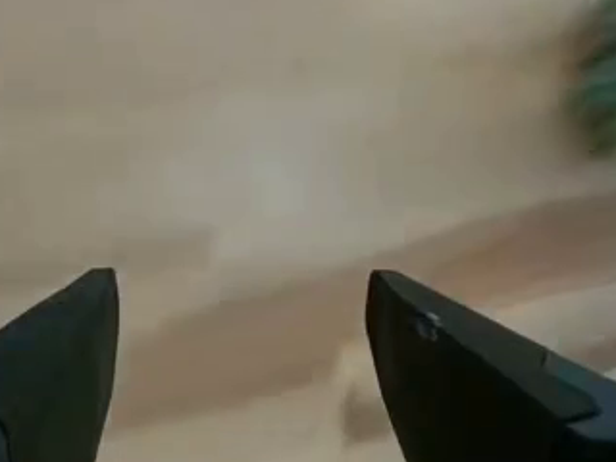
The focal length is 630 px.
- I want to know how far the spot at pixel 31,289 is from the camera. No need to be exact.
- It's roughly 20cm from the lens.
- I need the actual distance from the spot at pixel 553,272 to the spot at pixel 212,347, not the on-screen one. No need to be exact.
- That's roughly 16cm.
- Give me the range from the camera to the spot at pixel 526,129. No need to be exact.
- Somewhere near 29cm.
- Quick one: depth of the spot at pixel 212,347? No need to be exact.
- Roughly 24cm from the viewpoint.
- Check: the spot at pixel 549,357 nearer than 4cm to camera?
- no
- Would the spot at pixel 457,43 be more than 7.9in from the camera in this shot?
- yes
